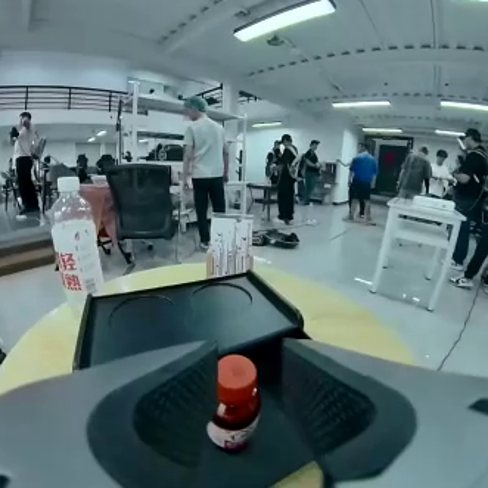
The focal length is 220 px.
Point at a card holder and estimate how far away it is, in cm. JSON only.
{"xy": [230, 245], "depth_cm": 47.1}
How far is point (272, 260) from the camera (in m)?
2.378
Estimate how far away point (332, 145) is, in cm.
499.9
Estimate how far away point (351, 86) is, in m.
3.898
